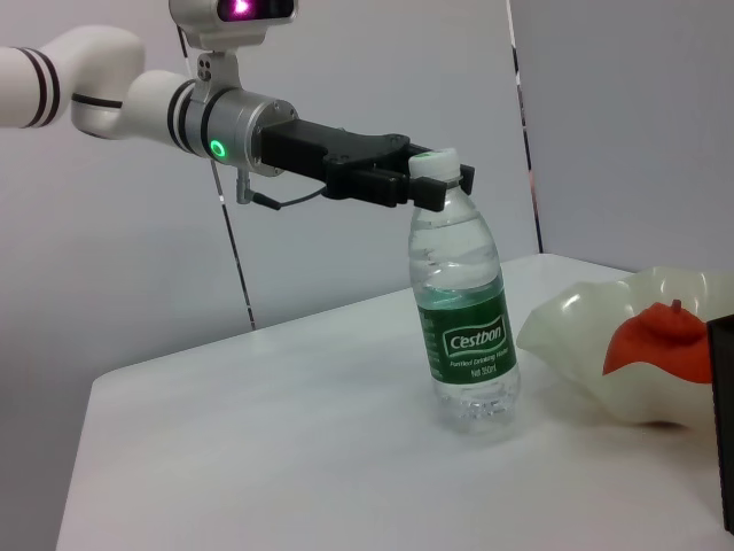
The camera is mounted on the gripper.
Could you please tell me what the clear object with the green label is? A plastic water bottle
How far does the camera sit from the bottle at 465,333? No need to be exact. 18 inches
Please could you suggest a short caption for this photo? Robot arm gripping a bottle
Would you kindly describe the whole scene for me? A white and silver robot arm with a black gripper is holding a clear plastic bottle with a green label by its neck at a white table. To the right is a pale bowl with a wavy rim and something red in it, with part of a black object at the edge of the view. Plain grey panels stand behind the table.
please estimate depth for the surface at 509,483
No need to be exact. 17 inches
